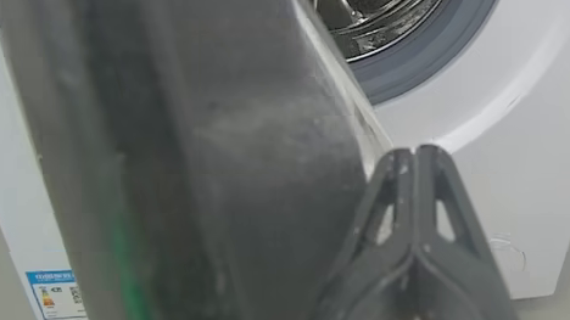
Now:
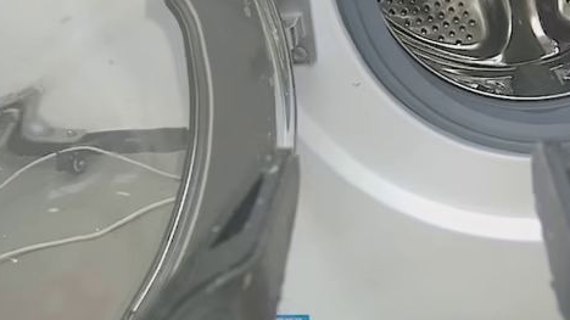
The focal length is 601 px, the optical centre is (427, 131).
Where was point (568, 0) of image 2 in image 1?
out of view
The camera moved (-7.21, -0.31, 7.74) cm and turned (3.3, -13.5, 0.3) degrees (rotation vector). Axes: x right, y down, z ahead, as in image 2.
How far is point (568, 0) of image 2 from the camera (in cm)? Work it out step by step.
In image 1: out of view, so can't triangulate
Depth by eye: about 83.0 cm
